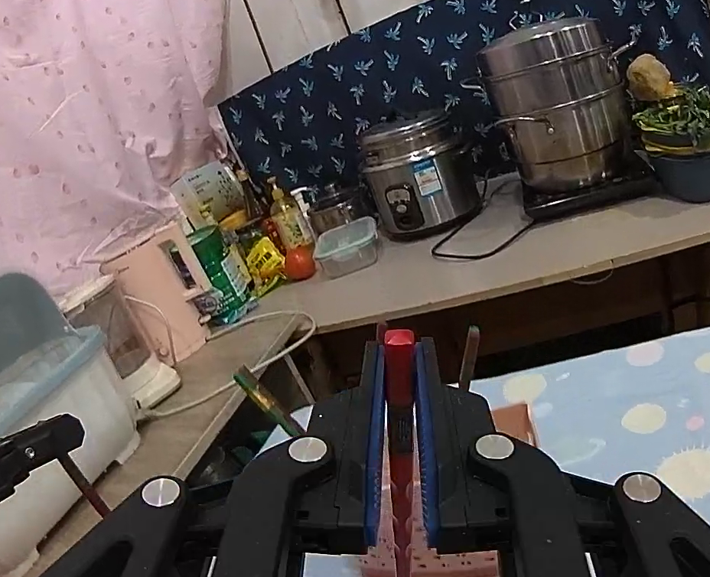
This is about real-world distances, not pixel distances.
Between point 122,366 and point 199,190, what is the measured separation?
653 millimetres

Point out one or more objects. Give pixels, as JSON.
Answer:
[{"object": "red chopstick", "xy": [402, 491]}]

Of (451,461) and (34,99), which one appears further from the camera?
(34,99)

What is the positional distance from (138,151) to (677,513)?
4.161ft

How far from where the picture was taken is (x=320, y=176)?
140.9 cm

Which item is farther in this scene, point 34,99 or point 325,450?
point 34,99

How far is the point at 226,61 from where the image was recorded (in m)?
1.368

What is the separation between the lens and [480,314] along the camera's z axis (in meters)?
0.856

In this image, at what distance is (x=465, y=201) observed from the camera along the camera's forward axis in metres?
1.039

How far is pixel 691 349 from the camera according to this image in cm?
44.2

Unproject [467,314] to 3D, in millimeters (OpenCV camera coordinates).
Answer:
(207, 49, 866)

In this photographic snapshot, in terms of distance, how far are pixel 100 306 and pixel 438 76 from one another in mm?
963

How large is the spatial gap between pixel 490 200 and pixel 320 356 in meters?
0.550

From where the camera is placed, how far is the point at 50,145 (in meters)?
0.810

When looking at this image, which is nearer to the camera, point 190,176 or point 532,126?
point 532,126

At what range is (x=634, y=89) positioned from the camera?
802 mm

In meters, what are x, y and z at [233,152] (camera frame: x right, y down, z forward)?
(-0.394, -0.425, 1.441)

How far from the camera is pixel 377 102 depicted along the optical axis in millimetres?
1219
